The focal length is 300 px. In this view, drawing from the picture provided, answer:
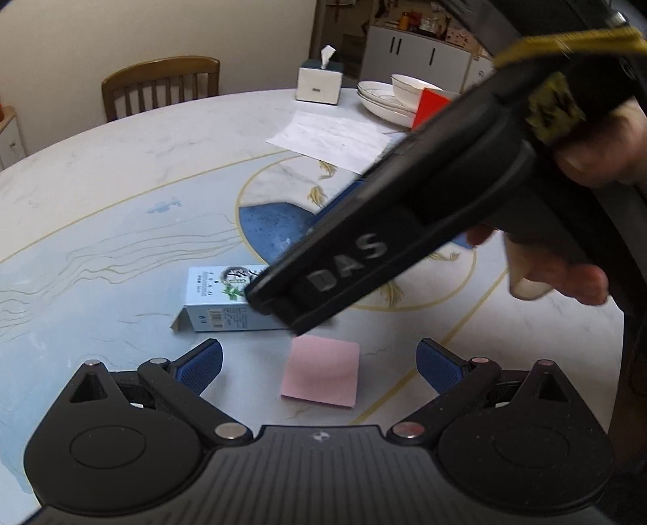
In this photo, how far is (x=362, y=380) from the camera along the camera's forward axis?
6.89 inches

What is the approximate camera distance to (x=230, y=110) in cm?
46.5

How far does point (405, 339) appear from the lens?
20.0cm

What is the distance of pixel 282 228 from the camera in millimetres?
261

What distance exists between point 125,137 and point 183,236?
0.954 feet

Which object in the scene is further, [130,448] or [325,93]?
[325,93]

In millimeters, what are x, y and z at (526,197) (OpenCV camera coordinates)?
(69, -24, 83)

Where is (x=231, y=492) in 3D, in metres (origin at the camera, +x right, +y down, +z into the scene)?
(-0.016, 0.039, 0.041)

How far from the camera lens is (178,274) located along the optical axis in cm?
21.1

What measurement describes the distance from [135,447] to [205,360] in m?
0.073

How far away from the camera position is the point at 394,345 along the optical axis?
0.195 meters

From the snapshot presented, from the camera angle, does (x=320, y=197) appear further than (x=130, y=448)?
Yes

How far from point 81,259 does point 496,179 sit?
28.8 centimetres

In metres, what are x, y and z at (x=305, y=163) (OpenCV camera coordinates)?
(-0.018, -0.127, 0.348)

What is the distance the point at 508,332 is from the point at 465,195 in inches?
8.20

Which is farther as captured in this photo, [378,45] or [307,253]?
[378,45]

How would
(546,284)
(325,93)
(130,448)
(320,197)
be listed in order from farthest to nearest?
(325,93) > (320,197) > (546,284) > (130,448)

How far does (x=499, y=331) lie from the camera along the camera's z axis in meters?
0.214

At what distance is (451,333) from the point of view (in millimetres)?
208

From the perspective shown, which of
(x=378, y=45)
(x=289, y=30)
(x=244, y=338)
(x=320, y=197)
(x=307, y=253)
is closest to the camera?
(x=307, y=253)

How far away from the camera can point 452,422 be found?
0.207ft

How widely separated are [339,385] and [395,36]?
2.673m

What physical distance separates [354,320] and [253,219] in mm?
130
